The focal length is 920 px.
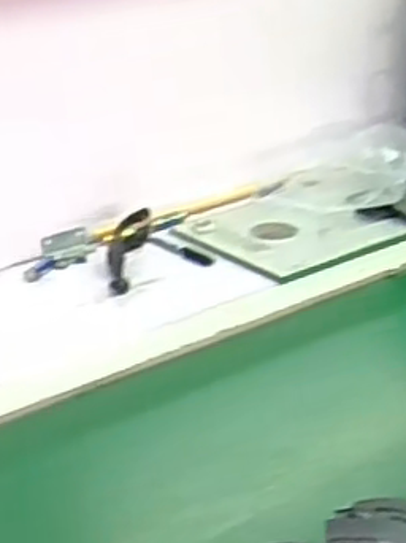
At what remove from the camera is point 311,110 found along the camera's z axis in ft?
4.33

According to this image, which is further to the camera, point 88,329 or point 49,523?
point 88,329

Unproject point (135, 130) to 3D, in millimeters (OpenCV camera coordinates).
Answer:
(-92, -190, 1269)

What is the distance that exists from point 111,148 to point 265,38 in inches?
9.90

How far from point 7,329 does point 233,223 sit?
0.34 meters

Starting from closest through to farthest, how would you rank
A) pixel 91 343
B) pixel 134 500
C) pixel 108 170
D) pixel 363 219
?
pixel 134 500 → pixel 91 343 → pixel 363 219 → pixel 108 170

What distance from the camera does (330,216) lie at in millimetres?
1148

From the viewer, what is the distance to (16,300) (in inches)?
38.95

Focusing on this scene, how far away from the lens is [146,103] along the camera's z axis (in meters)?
1.26

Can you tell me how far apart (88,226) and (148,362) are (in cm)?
32.1

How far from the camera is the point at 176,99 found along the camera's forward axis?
127.5 centimetres

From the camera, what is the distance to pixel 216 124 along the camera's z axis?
1297 millimetres

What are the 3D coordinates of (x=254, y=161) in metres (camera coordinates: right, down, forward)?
(0.072, -0.155, 1.326)

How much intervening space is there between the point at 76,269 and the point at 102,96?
295 mm

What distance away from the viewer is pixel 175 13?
1225 millimetres

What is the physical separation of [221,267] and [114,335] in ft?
0.59

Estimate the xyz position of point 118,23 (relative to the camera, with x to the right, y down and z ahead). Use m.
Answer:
(-0.110, -0.317, 1.204)

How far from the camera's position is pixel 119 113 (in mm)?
1251

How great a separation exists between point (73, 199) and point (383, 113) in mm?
458

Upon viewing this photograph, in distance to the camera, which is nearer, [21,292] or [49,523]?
[49,523]

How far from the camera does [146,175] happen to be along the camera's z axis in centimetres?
129.3

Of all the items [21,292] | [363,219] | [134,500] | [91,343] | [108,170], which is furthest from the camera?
[108,170]

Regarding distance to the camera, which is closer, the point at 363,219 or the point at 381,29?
the point at 363,219
